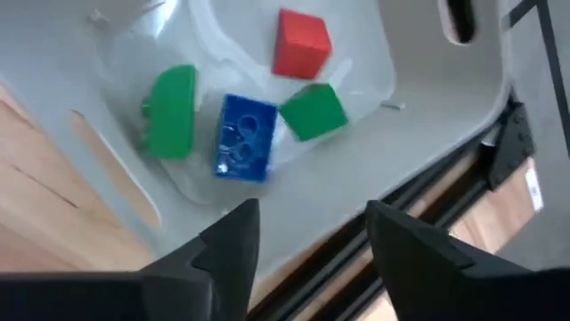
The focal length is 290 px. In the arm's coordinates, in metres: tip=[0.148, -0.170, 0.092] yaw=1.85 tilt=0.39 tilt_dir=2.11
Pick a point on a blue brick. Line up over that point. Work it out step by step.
Blue brick: pixel (245, 138)
Where the gripper would land: (265, 166)
Offset right in the picture: about -0.011 m
Offset up in the picture: about 0.017 m
Picture right, in the arm's axes = (cos(yaw), sin(yaw)) = (cos(1.85), sin(1.85)) = (-0.276, 0.961)
Picture up, in the arm's axes = (-sin(yaw), cos(yaw)) = (-0.961, -0.276)
Move = offset right * picture right + offset up * picture up = -0.011 * (-0.276, 0.961) + 0.017 * (-0.961, -0.276) = (-0.013, -0.015) m
Goal = tip + move = (0.148, -0.170) + (-0.013, -0.015) = (0.135, -0.185) m
Distance to move = sqrt((-0.013)^2 + (-0.015)^2) = 0.01985 m
Lined up already (within 0.02 m)? 0.01985 < 0.02, so yes
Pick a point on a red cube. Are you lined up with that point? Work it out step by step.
Red cube: pixel (301, 44)
Where the gripper would land: (265, 166)
Offset right in the picture: about 0.026 m
Offset up in the picture: about 0.069 m
Picture right, in the arm's axes = (cos(yaw), sin(yaw)) = (cos(1.85), sin(1.85)) = (-0.276, 0.961)
Picture up, in the arm's axes = (-sin(yaw), cos(yaw)) = (-0.961, -0.276)
Move = offset right * picture right + offset up * picture up = 0.026 * (-0.276, 0.961) + 0.069 * (-0.961, -0.276) = (-0.073, 0.006) m
Goal = tip + move = (0.148, -0.170) + (-0.073, 0.006) = (0.075, -0.164) m
Distance to move = sqrt((-0.073)^2 + 0.006^2) = 0.073 m
Lined up (within 0.02 m)? 0.073 >= 0.02, so no
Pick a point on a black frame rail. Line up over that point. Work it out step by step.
Black frame rail: pixel (465, 198)
Where the gripper would land: (265, 166)
Offset right in the picture: about 0.207 m
Offset up in the picture: about -0.058 m
Picture right, in the arm's axes = (cos(yaw), sin(yaw)) = (cos(1.85), sin(1.85)) = (-0.276, 0.961)
Picture up, in the arm's axes = (-sin(yaw), cos(yaw)) = (-0.961, -0.276)
Move = offset right * picture right + offset up * picture up = 0.207 * (-0.276, 0.961) + (-0.058) * (-0.961, -0.276) = (-0.001, 0.215) m
Goal = tip + move = (0.148, -0.170) + (-0.001, 0.215) = (0.147, 0.045) m
Distance to move = sqrt((-0.001)^2 + 0.215^2) = 0.215 m
Lined up already (within 0.02 m)? 0.215 >= 0.02, so no
